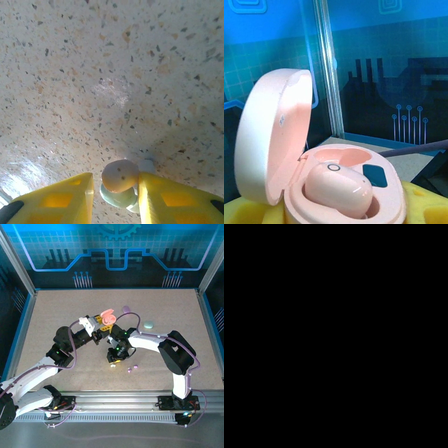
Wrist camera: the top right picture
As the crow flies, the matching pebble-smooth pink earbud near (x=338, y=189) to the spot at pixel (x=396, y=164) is 640mm.
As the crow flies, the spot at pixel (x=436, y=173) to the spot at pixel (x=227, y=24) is 601mm.
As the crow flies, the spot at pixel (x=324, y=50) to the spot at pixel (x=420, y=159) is 515mm.
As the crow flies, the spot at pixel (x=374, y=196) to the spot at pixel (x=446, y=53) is 659mm.
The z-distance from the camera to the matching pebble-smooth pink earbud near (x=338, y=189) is 68mm.
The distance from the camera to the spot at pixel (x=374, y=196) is 73mm.
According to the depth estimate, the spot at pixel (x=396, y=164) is 667mm from the camera.
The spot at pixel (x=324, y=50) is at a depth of 841mm.
